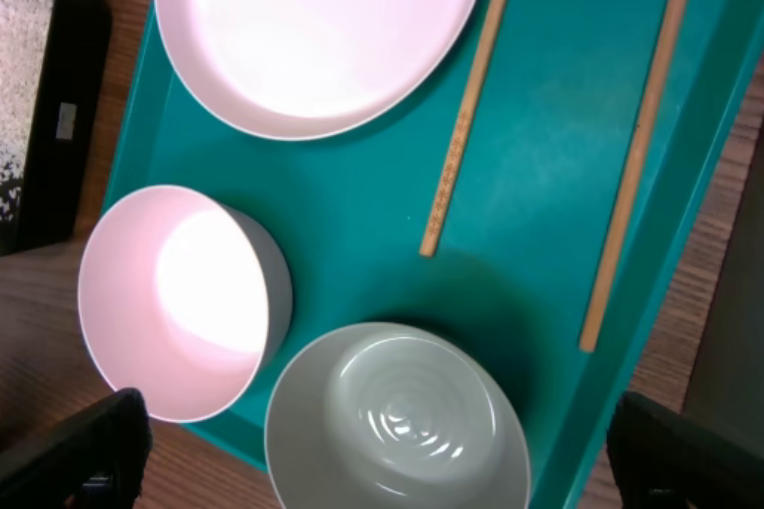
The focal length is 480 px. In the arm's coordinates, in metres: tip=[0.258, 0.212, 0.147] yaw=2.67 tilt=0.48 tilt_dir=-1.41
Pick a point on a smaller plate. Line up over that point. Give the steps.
Smaller plate: at (300, 51)
Where the gripper would land: (467, 296)
Gap right in the picture ≈ -0.092 m
Gap up in the picture ≈ 0.129 m
Picture right, in the arm's axes = (cos(yaw), sin(yaw)) = (cos(2.67), sin(2.67)) = (-0.891, 0.454)
Picture up, in the arm's axes = (-sin(yaw), cos(yaw)) = (-0.454, -0.891)
Move = gap right × picture right + gap up × picture up = -0.092 × (-0.891, 0.454) + 0.129 × (-0.454, -0.891) = (0.023, -0.157) m
Target = tip + move = (0.258, 0.212) + (0.023, -0.157) = (0.281, 0.055) m
Length of the move = √(0.023² + (-0.157)²) = 0.159 m
Already lined up (within 0.02 m)? 0.159 ≥ 0.02, so no
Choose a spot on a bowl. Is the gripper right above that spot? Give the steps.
Bowl: at (184, 285)
Where the gripper would land: (467, 296)
Gap right in the picture ≈ -0.169 m
Gap up in the picture ≈ -0.003 m
Picture right, in the arm's axes = (cos(yaw), sin(yaw)) = (cos(2.67), sin(2.67)) = (-0.891, 0.454)
Picture up, in the arm's axes = (-sin(yaw), cos(yaw)) = (-0.454, -0.891)
Move = gap right × picture right + gap up × picture up = -0.169 × (-0.891, 0.454) + (-0.003) × (-0.454, -0.891) = (0.152, -0.074) m
Target = tip + move = (0.258, 0.212) + (0.152, -0.074) = (0.410, 0.138) m
Length of the move = √(0.152² + (-0.074)²) = 0.169 m
Lined up (within 0.02 m)? 0.169 ≥ 0.02, so no
